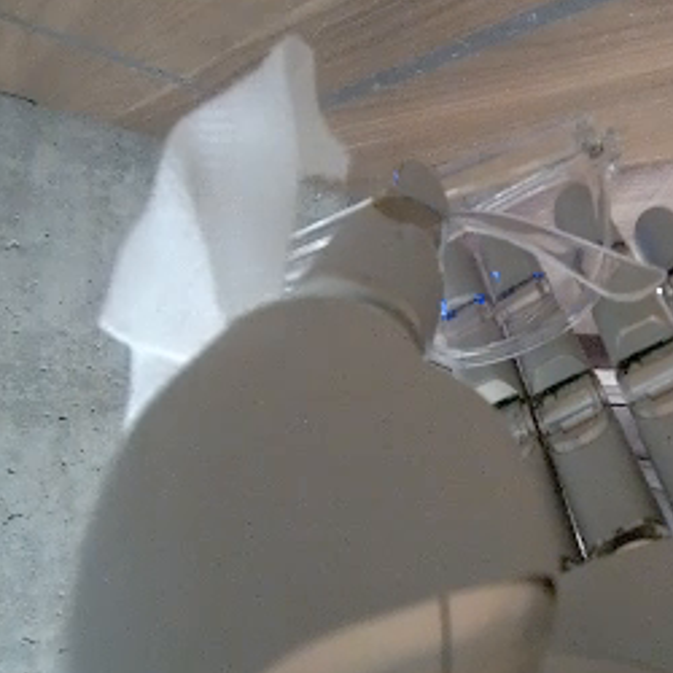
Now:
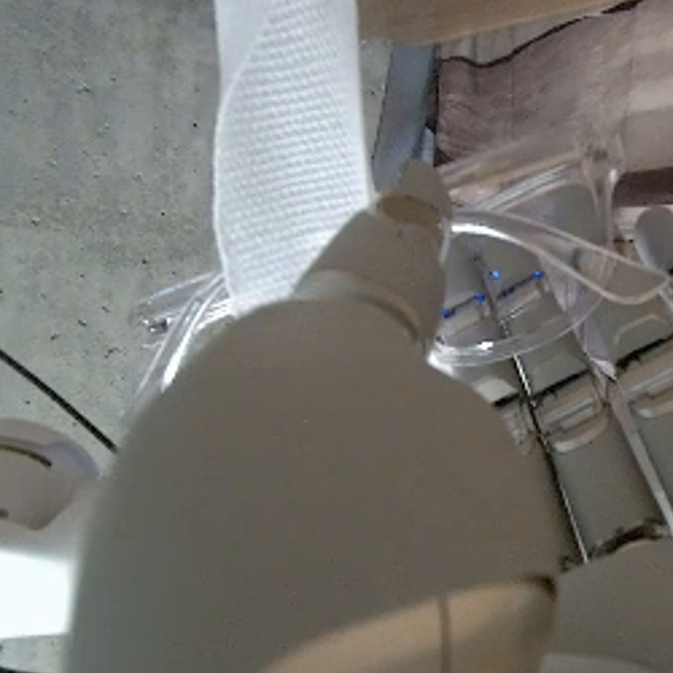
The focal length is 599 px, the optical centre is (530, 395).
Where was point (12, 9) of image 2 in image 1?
out of view
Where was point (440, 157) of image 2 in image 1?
hidden
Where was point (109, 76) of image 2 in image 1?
[42, 233]
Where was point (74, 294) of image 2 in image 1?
out of view
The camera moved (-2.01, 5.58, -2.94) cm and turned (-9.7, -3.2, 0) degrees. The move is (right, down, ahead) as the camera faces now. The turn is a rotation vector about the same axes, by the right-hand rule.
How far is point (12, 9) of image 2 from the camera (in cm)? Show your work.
Match in image 1: out of view, so can't triangulate
Depth ≈ 59.4 cm
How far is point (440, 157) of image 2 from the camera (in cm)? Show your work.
Match in image 1: hidden, so can't triangulate
Depth ≈ 88.9 cm
